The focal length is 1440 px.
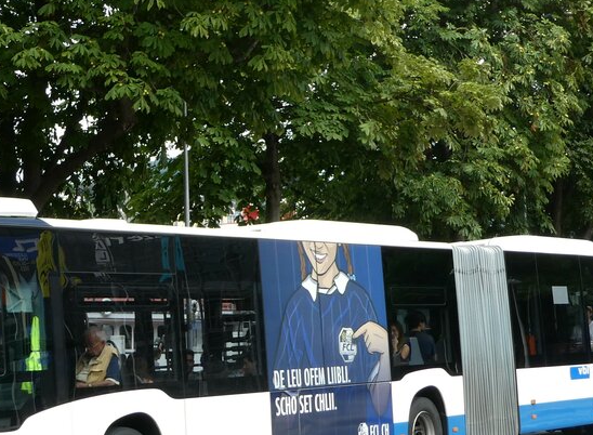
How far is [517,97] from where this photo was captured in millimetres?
31705

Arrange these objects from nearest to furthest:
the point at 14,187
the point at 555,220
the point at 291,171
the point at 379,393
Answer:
the point at 379,393, the point at 14,187, the point at 291,171, the point at 555,220

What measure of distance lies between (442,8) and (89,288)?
18.1 metres

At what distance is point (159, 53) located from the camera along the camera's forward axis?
2062cm

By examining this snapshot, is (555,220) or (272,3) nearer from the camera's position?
(272,3)

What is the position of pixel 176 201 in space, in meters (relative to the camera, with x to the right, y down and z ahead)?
(-2.55, -0.33, 30.64)

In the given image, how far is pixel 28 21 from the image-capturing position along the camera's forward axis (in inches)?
848

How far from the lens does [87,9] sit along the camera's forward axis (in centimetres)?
2049

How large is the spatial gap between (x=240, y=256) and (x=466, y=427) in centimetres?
547

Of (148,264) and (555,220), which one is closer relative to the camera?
(148,264)

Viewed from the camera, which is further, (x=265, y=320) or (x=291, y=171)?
(x=291, y=171)

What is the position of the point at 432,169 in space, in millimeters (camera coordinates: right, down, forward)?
(2883, -1029, 31096)

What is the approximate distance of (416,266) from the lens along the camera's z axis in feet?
63.4

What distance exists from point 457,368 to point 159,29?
638cm

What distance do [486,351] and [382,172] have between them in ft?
28.7

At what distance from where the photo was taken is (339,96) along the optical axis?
2740 cm

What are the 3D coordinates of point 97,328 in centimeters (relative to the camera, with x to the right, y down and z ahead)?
(-190, 106, 1367)

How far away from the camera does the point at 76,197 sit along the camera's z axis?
2746cm

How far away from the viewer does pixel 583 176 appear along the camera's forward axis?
3624cm

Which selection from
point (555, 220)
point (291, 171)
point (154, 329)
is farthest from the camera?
point (555, 220)

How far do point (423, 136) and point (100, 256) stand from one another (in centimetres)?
1542

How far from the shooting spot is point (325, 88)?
2693cm

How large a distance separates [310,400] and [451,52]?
16.3m
